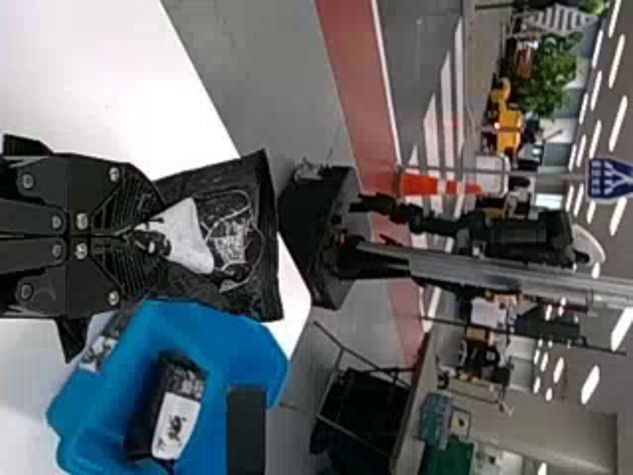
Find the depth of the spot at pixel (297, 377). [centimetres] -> 267.5 cm
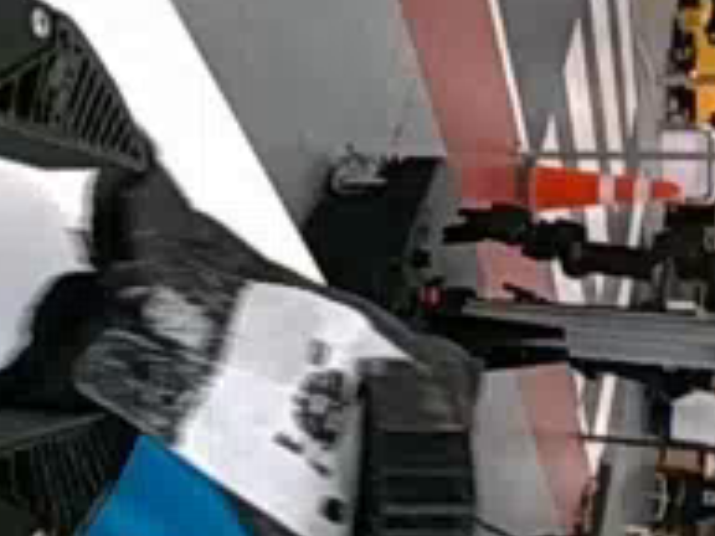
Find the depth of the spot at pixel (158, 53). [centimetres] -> 48.7 cm
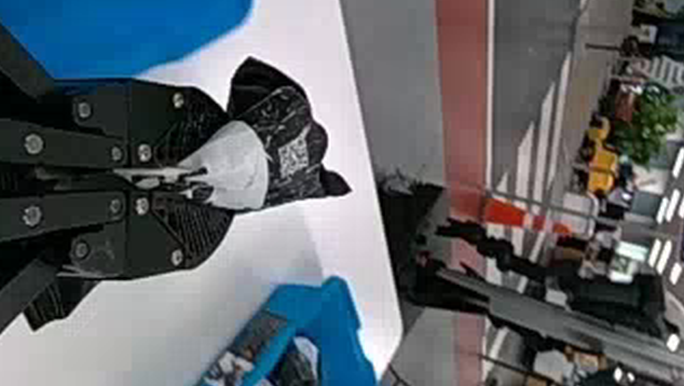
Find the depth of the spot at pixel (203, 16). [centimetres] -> 30.4 cm
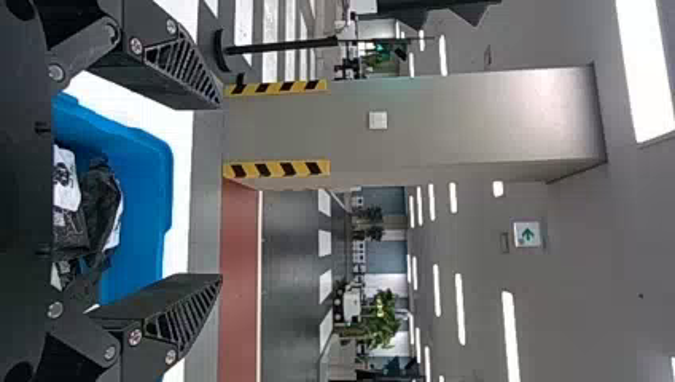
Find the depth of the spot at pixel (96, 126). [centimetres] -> 36.2 cm
